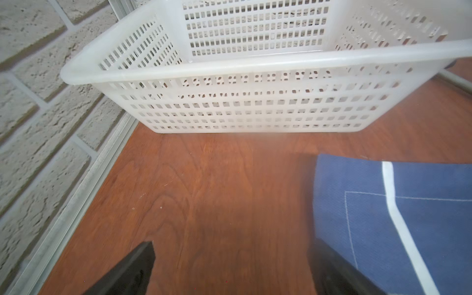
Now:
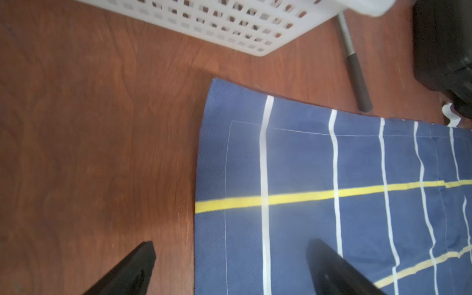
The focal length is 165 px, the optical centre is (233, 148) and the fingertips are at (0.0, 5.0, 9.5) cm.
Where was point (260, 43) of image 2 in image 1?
[356, 120]
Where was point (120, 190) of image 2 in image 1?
[243, 263]
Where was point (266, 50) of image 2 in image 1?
[363, 124]
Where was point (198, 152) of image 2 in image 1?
[314, 226]
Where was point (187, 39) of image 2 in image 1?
[286, 135]
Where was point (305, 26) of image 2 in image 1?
[401, 94]
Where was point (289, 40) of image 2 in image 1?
[386, 110]
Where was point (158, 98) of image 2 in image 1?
[270, 180]
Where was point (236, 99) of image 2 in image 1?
[345, 170]
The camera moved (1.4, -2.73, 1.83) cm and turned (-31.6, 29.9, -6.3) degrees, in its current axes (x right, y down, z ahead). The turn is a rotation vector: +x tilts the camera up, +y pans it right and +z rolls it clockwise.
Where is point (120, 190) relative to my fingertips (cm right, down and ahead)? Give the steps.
In image 1: (243, 263)
Lens distortion: small, but non-square pixels can throw off triangulation
Depth ≈ 13.0 cm
Right of the camera ≈ -8.9 cm
Down from the camera ≈ 3.1 cm
Offset = (right, down, depth) - fingertips = (-8.9, 3.1, 13.0) - (0.0, 5.0, 9.5) = (-8.9, -1.9, 3.5) cm
Would the fingertips close on that exact spot? no
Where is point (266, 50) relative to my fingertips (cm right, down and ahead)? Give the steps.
In image 1: (363, 124)
Lens distortion: small, but non-square pixels can throw off triangulation
Depth ≈ 17.2 cm
Right of the camera ≈ 3.4 cm
Down from the camera ≈ -9.5 cm
Offset = (right, down, depth) - fingertips = (3.4, -9.5, 17.2) - (0.0, 5.0, 9.5) = (3.4, -14.5, 7.7) cm
Would the fingertips close on that exact spot? no
